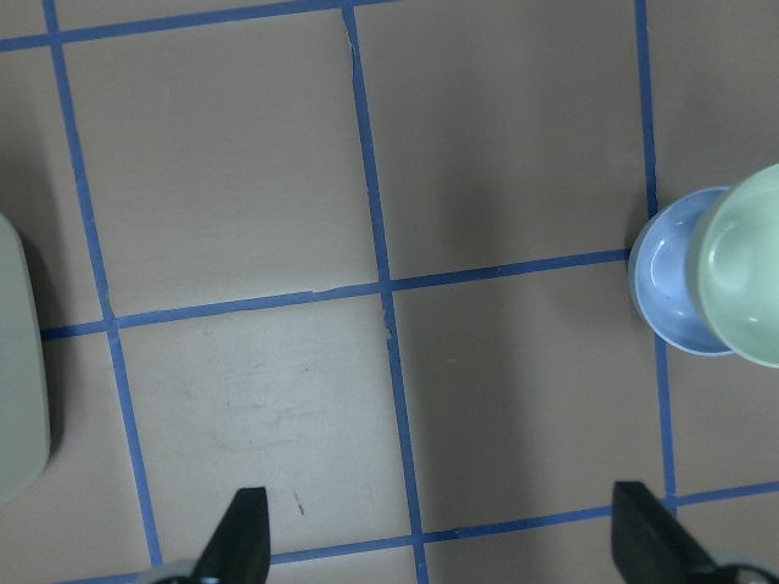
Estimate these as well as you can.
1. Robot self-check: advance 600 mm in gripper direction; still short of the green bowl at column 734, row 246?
no
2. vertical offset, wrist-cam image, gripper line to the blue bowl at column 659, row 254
up 54 mm
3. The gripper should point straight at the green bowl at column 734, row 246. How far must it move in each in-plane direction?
right 267 mm and up 62 mm
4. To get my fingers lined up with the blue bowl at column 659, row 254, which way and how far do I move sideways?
right 212 mm
